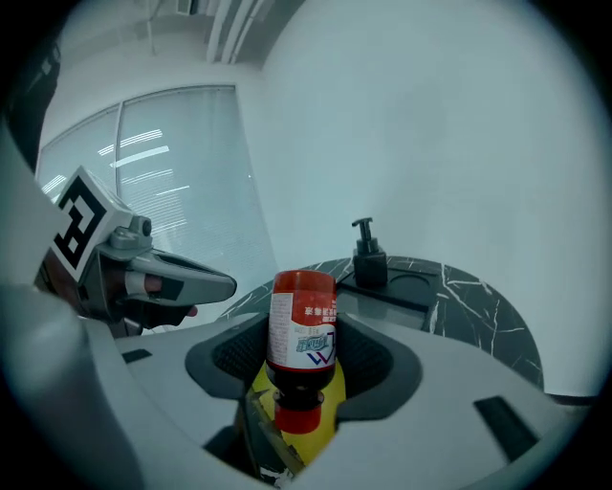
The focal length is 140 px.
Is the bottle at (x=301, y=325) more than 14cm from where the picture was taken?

Nope

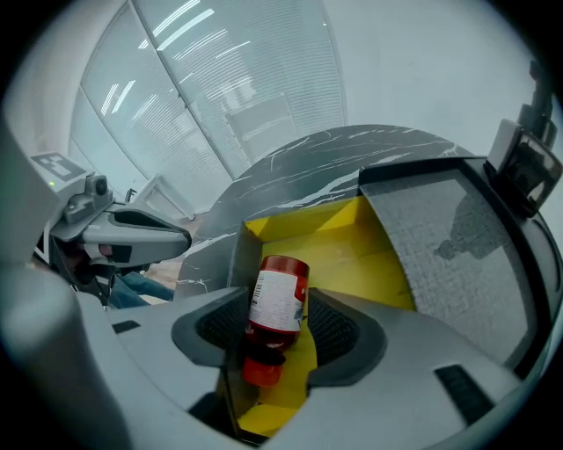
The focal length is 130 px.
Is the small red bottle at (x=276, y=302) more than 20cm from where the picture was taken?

Nope

